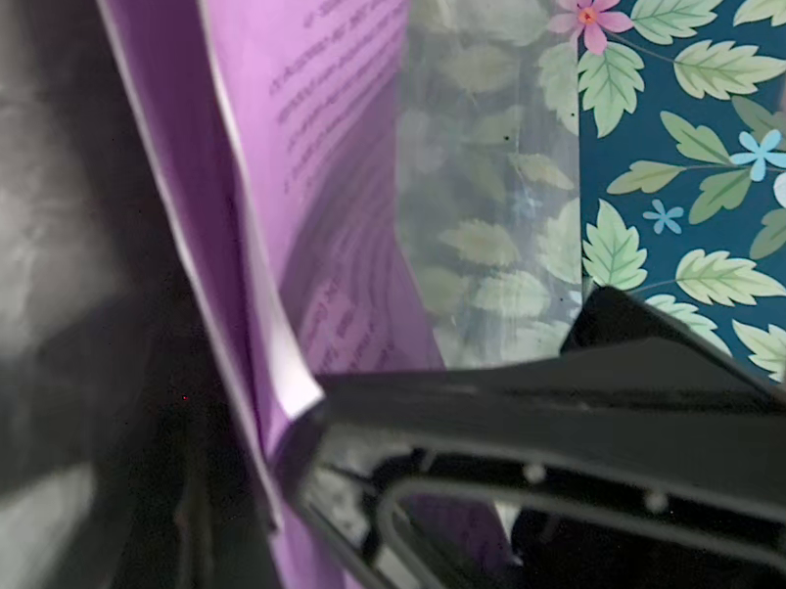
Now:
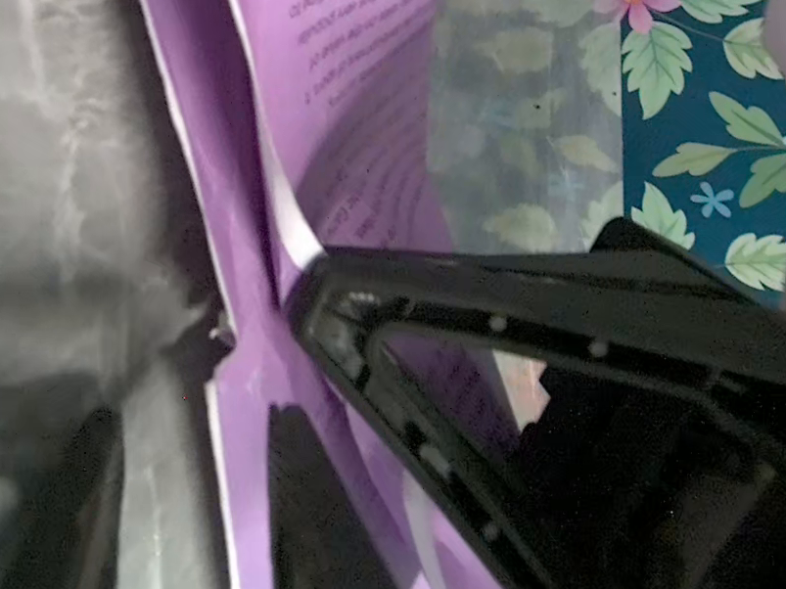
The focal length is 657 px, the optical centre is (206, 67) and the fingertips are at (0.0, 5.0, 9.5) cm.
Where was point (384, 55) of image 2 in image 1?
[358, 116]
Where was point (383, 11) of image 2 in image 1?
[359, 68]
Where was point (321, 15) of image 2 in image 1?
[301, 85]
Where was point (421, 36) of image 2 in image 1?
[393, 83]
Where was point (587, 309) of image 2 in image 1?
[633, 448]
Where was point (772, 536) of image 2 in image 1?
out of view
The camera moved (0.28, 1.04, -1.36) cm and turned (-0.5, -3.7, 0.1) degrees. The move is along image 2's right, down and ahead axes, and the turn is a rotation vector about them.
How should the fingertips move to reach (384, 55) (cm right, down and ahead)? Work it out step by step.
In image 1: (358, 116)
Lens distortion: small
With the camera's turn undone = (358, 116) rotated by (0.5, 3.7, -0.1) degrees = (403, 111)
Parallax in y = 111 - 55 = 56 px
Pixels from centre = 111 - 67 = 44 px
Depth = (focal length * move down - pixels from centre * move ahead) / parallax = (657 * 1.04 - 44 * (-1.36)) / 56 = (683.28 - (-59.84)) / 56 = 743.12 / 56 = 13.3 cm
Right of the camera = (x - centre x) * depth / focal length = (384 - 206) * 13.3 / 657 = 3.6 cm
Down from the camera = (y - centre y) * depth / focal length = (55 - 67) * 13.3 / 657 = -0.2 cm
From the fingertips = (right, down, depth) - fingertips = (3.6, -0.2, 13.3) - (0.0, 5.0, 9.5) = (3.6, -5.2, 3.8) cm
Would the fingertips close on that exact spot? no
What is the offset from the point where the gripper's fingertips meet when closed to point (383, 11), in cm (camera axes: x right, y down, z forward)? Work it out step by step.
In image 1: (359, 68)
Lens distortion: small
With the camera's turn undone = (359, 68) rotated by (0.5, 3.7, -0.1) degrees = (404, 62)
Parallax in y = 62 - 11 = 51 px
Pixels from centre = 62 - 67 = -5 px
Depth = (focal length * move down - pixels from centre * move ahead) / parallax = (657 * 1.04 - (-5) * (-1.36)) / 51 = (683.28 - 6.8) / 51 = 676.48 / 51 = 13.3 cm
Right of the camera = (x - centre x) * depth / focal length = (383 - 206) * 13.3 / 657 = 3.6 cm
Down from the camera = (y - centre y) * depth / focal length = (11 - 67) * 13.3 / 657 = -1.1 cm
From the fingertips = (right, down, depth) - fingertips = (3.6, -1.1, 13.3) - (0.0, 5.0, 9.5) = (3.6, -6.1, 3.8) cm
Would the fingertips close on that exact spot? no
